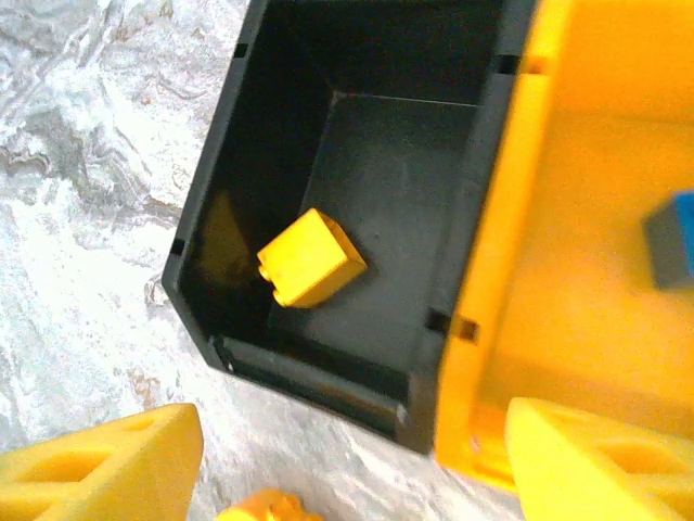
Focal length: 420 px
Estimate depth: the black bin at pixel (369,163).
The camera is 24cm from the black bin at pixel (369,163).
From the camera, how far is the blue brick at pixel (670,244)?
I'd estimate 16cm.
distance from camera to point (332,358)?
The camera is 22cm from point (332,358).
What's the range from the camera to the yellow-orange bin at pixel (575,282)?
Maybe 19cm.
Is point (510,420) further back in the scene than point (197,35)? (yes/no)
no
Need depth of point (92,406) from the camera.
Depth: 28cm.
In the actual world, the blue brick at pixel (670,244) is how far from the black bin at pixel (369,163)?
Close to 14cm.
